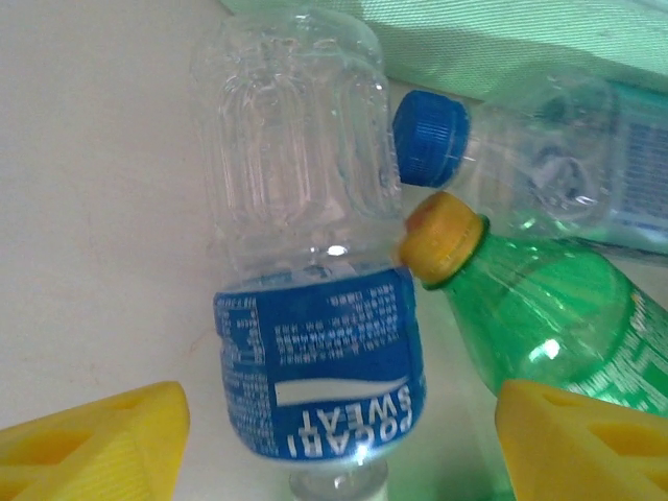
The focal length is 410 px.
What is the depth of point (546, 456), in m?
0.073
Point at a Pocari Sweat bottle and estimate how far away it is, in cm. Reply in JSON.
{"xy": [316, 324], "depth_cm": 10.5}
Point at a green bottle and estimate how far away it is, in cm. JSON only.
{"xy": [546, 312], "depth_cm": 13.0}
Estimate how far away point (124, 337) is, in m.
0.152
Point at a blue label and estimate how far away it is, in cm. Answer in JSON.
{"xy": [324, 373], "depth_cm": 10.4}
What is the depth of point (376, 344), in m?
0.108
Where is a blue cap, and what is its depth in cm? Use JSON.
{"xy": [430, 125], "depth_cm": 13.3}
